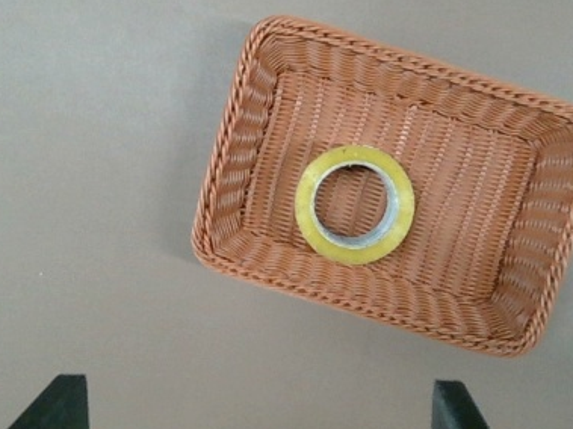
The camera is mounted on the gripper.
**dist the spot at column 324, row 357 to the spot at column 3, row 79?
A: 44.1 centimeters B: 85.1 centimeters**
A

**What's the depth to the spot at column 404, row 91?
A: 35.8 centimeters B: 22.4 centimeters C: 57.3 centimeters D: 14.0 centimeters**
C

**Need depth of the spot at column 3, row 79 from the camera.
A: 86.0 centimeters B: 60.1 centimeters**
B

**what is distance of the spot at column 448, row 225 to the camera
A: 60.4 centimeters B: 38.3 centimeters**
A

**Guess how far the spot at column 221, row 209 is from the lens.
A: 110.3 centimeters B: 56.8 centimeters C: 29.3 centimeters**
B

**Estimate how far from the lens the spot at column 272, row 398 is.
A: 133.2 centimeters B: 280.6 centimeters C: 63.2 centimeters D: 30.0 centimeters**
C

